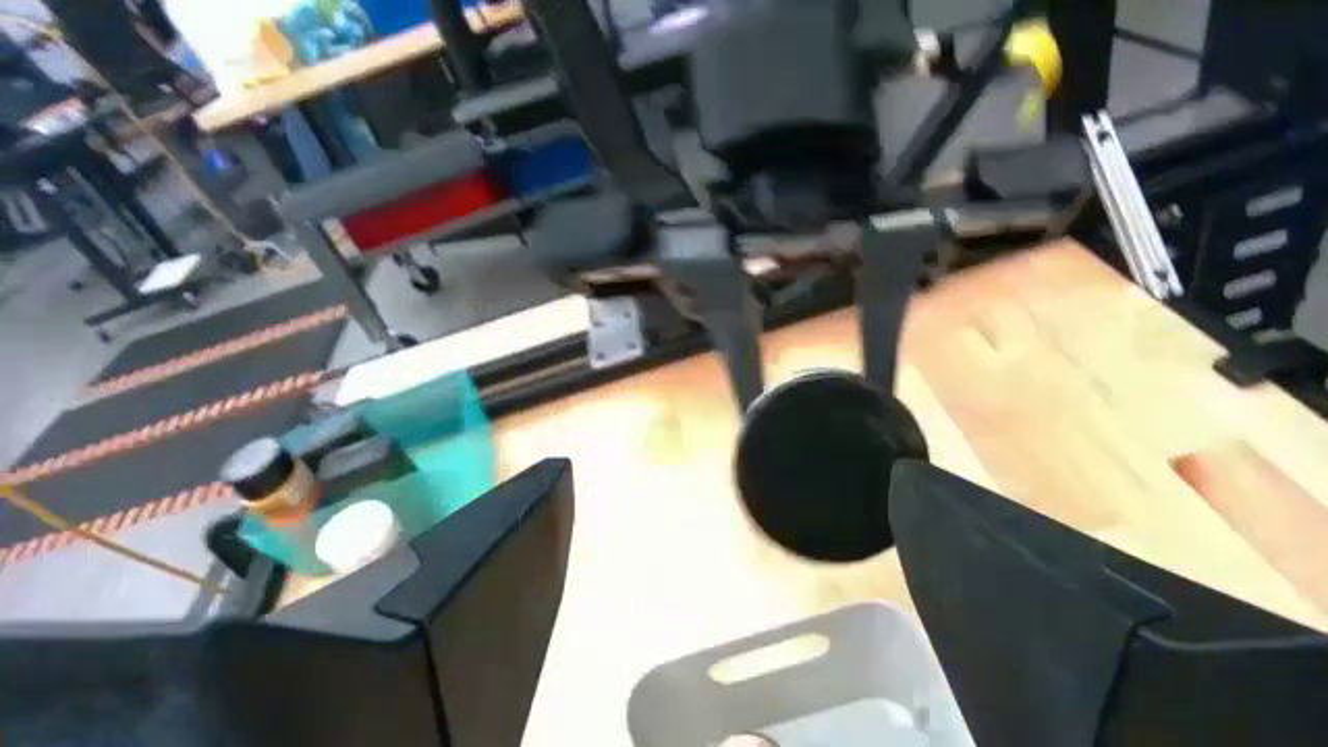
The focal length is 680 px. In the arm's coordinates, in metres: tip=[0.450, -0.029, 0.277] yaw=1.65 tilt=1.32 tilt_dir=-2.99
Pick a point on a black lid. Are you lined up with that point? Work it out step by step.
Black lid: pixel (831, 467)
Going straight down, the gripper lands: below the image
Offset right in the image ≈ 0.019 m
Offset up in the image ≈ 0.058 m
Image right, in the arm's axes = (cos(yaw), sin(yaw)) = (cos(1.65), sin(1.65)) = (-0.079, 0.997)
Image up, in the arm's axes = (-sin(yaw), cos(yaw)) = (-0.997, -0.079)
Move = offset right × image right + offset up × image up = 0.019 × (-0.079, 0.997) + 0.058 × (-0.997, -0.079) = (-0.059, 0.014) m
Goal = tip + move = (0.450, -0.029) + (-0.059, 0.014) = (0.391, -0.015) m
Length of the move = √((-0.059)² + 0.014²) = 0.061 m
Lined up (within 0.02 m)? 0.061 ≥ 0.02, so no
